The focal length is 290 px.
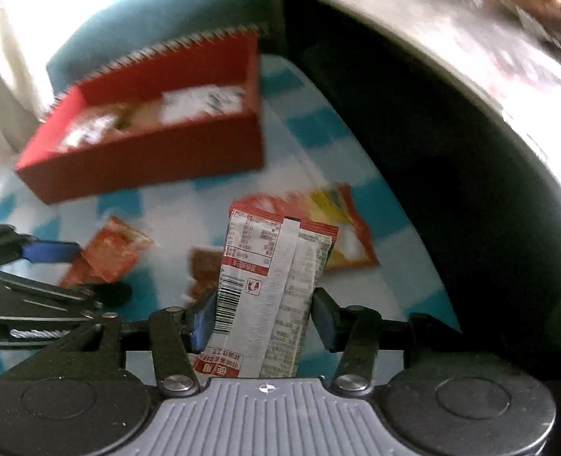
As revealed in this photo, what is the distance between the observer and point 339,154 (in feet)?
0.877

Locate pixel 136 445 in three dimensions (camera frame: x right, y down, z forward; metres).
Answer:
(-0.024, 0.038, 0.036)

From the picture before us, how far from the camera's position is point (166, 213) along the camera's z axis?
0.820 ft

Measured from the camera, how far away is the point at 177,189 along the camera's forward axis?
0.869 ft

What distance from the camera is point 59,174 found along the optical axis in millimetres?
238

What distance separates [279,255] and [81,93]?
413 mm

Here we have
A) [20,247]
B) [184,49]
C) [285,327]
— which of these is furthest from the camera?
[184,49]

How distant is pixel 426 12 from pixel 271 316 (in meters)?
0.225

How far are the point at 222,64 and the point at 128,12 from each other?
0.549 feet

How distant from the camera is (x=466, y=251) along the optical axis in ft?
0.521

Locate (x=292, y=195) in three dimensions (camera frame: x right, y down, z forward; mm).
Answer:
(9, -24, 221)

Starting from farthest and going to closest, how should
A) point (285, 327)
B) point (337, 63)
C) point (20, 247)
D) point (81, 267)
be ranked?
point (337, 63), point (81, 267), point (20, 247), point (285, 327)

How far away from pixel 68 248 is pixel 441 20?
33.0 cm

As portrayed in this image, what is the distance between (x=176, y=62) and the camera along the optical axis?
1.058ft

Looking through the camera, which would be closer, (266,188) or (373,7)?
(373,7)

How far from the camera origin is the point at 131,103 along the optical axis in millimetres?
356

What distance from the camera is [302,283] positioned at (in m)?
0.136

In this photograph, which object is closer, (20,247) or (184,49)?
(20,247)

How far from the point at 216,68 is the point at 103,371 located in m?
0.374

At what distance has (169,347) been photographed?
0.070 metres

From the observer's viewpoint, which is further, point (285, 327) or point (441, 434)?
point (285, 327)

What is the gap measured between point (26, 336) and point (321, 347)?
0.175 m

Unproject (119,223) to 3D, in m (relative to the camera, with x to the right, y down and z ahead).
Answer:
(-0.128, -0.003, 0.209)
